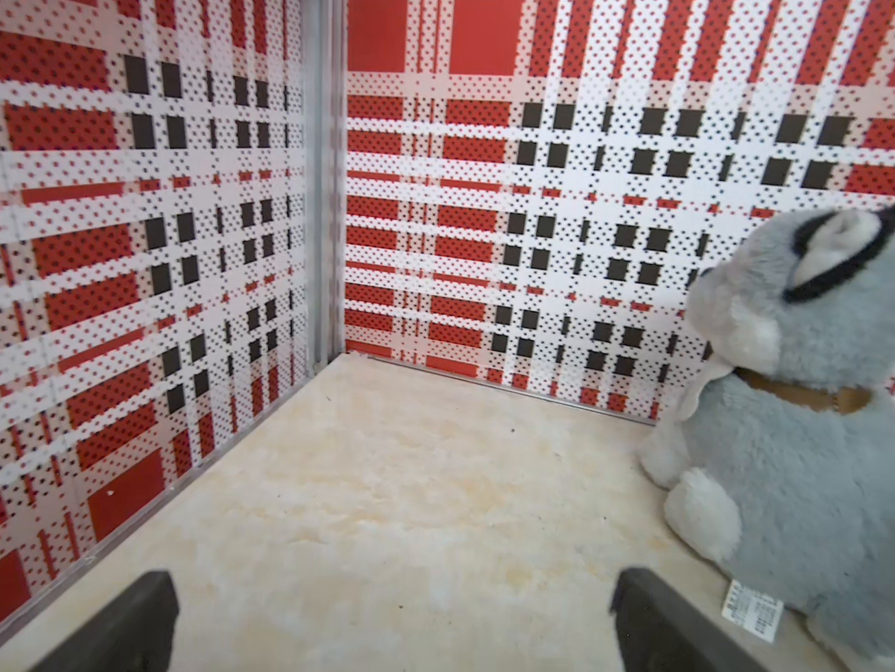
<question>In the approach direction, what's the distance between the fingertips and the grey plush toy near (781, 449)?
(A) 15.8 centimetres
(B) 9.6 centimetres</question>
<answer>(A) 15.8 centimetres</answer>
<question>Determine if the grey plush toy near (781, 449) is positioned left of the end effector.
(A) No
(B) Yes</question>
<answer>(A) No</answer>
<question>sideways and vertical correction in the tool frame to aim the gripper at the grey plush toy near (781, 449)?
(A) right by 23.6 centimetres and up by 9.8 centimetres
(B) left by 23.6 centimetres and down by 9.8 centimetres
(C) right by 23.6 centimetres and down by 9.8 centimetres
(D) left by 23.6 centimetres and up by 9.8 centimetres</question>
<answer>(C) right by 23.6 centimetres and down by 9.8 centimetres</answer>
